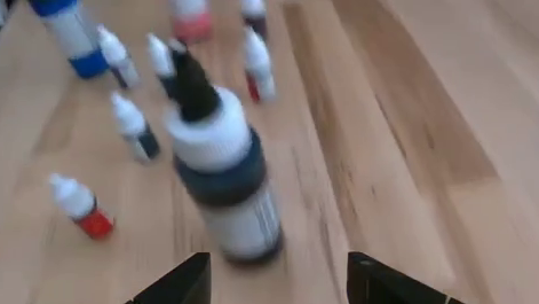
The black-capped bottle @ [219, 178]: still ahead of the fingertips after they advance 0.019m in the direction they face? Yes.
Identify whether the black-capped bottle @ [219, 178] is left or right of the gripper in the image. The black-capped bottle @ [219, 178]? left.
